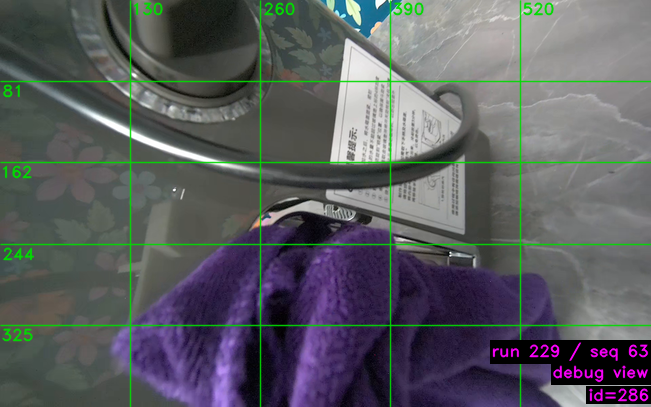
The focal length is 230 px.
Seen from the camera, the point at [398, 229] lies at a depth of 12 cm.
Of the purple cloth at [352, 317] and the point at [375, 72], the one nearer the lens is the purple cloth at [352, 317].
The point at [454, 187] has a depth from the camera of 15 cm.
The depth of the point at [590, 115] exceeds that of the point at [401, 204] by 3 cm.
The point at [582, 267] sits 15 cm from the camera.
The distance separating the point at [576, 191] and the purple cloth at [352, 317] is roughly 19 cm.
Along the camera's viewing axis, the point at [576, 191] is 16 cm out.
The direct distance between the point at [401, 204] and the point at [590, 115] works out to 16 cm.
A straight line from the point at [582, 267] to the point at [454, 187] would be 9 cm long.
